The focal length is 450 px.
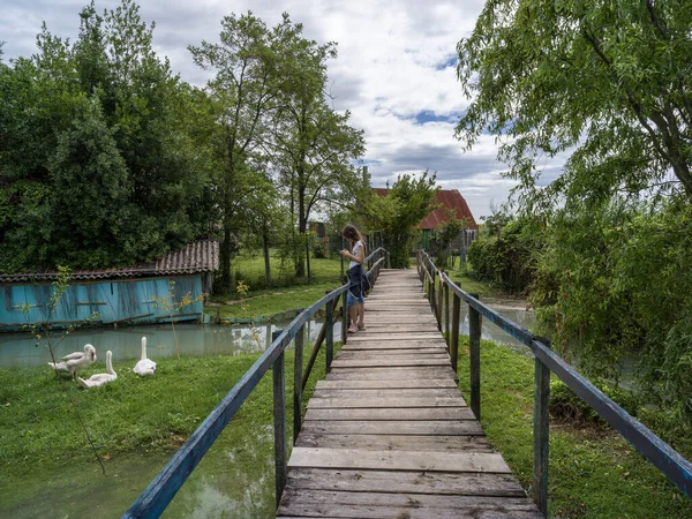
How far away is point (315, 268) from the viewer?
29.6m

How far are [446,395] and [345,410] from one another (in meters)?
0.96

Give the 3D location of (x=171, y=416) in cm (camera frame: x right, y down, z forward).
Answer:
(-247, 223, 644)

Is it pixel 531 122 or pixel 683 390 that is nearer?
pixel 683 390

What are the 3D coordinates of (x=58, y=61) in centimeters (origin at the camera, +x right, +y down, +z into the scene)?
(-988, -679, 1562)

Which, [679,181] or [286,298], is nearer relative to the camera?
[679,181]

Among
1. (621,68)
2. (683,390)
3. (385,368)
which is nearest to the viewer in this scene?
(621,68)

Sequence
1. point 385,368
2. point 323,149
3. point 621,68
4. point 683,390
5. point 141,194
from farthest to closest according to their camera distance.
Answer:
1. point 323,149
2. point 141,194
3. point 385,368
4. point 683,390
5. point 621,68

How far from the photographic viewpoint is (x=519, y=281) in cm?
1889

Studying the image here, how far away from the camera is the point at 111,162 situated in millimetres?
14852

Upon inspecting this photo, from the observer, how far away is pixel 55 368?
25.9 feet

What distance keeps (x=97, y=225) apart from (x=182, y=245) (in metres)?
3.03

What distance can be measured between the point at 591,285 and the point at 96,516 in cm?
547

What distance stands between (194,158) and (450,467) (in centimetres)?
1719

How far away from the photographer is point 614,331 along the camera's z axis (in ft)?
17.5

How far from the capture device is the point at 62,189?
14758mm

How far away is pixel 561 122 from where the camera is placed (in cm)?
481

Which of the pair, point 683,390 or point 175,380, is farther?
point 175,380

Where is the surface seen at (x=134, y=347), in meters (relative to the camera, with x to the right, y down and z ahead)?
(-5.84, 2.43, 12.55)

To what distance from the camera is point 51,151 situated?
15.3 metres

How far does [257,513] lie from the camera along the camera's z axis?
424 cm

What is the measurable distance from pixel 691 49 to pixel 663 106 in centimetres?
78

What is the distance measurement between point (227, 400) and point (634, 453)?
16.9ft
